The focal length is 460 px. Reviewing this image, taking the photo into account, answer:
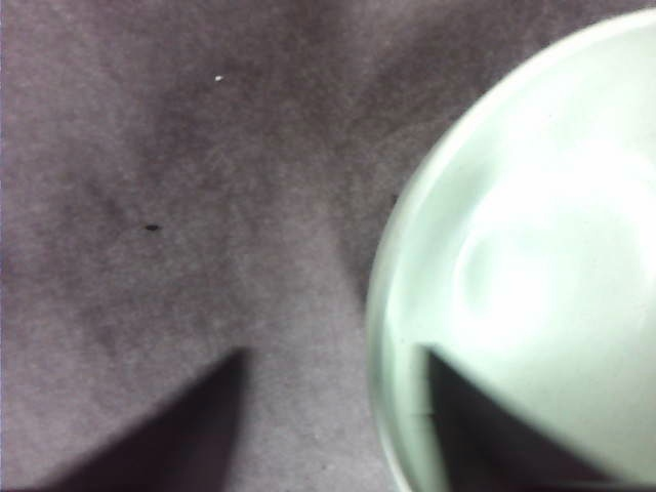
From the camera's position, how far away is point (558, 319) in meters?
0.157

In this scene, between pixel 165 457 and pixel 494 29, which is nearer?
pixel 165 457

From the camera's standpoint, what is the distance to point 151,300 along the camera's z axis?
143 mm

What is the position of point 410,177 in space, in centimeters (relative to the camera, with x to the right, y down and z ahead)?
(2.4, -2.2, 14.8)

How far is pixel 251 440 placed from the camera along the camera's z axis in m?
0.153

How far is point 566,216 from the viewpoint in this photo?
153mm

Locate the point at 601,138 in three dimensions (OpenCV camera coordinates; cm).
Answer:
(8.3, -3.4, 14.6)

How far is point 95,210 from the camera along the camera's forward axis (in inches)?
5.43

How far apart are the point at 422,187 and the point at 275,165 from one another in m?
0.045

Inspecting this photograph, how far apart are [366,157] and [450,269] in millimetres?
46

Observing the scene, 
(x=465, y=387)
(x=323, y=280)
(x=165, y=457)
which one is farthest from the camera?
(x=323, y=280)

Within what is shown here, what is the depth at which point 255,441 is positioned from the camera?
154mm

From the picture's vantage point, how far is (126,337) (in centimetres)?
14.4

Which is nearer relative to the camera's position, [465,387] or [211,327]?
[465,387]

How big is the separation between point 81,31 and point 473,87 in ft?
0.380

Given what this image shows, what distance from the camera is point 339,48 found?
0.140 m

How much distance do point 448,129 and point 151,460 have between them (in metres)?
0.121

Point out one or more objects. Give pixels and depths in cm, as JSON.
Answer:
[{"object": "bowl", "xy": [533, 227], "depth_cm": 15.4}]
